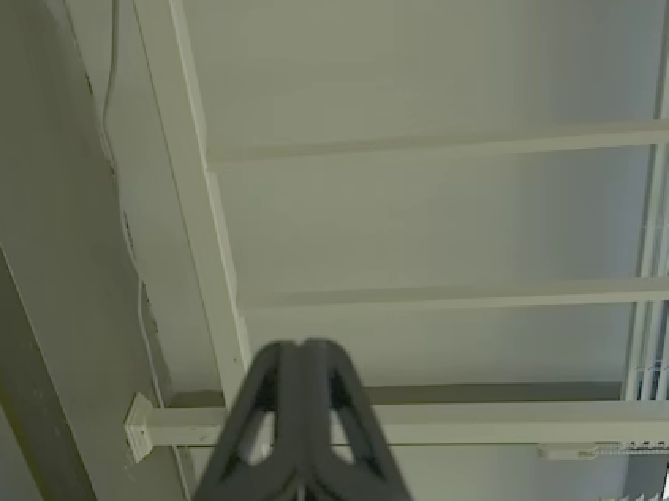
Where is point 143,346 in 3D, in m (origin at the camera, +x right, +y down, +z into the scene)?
(-0.269, 0.133, 1.049)

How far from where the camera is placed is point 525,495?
1.118 m

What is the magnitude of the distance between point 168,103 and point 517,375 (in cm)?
62.1

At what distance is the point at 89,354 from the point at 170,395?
254mm

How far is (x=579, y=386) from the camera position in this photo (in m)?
1.077

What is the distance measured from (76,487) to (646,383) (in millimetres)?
720

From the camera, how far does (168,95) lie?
76.0 centimetres

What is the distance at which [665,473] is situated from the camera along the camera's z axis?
1.048m

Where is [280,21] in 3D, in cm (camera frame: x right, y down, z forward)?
(-6.5, -26.6, 91.1)

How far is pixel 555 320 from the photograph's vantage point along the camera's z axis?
1048 millimetres

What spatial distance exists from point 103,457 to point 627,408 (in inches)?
25.64

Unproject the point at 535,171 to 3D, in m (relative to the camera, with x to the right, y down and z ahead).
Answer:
(0.233, -0.092, 0.933)

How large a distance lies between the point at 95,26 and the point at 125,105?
0.098 meters

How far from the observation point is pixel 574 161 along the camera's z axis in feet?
3.057

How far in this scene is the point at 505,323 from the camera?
105.4 centimetres

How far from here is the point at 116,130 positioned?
3.187 feet

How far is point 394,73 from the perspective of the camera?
934mm

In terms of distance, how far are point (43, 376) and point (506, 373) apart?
62.9 centimetres
